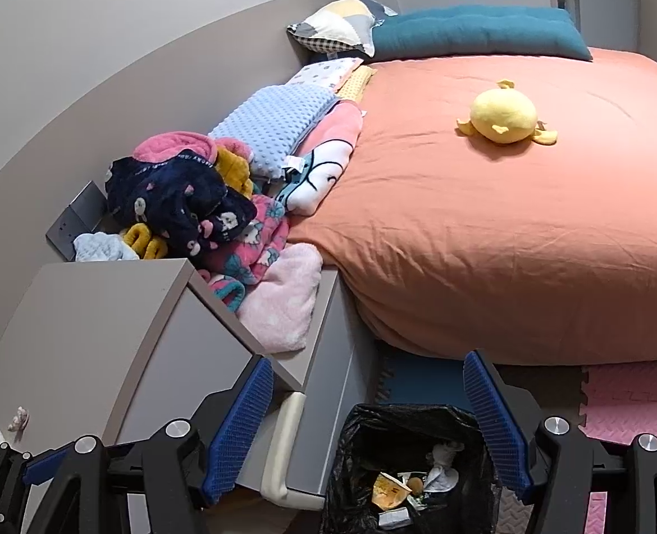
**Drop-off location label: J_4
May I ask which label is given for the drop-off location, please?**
The drop-off location is labelled J_4.

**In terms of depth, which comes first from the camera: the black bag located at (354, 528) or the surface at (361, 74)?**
black bag located at (354, 528)

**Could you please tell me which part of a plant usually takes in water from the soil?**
The roots

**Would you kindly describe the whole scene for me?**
This looks like a bedroom, with a neatly covered bed and a colourful pile of clothes and soft fabrics beside it. A grey cabinet and a waste bin are in the foreground, with the two jaws of a gripper on either side. Patterned floor mats can be seen below the bed.

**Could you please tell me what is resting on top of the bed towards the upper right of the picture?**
It is a round yellow plush toy.

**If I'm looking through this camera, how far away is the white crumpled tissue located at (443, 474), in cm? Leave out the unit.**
69.2

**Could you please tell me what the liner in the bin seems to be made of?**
It seems to be made of thin, shiny plastic.

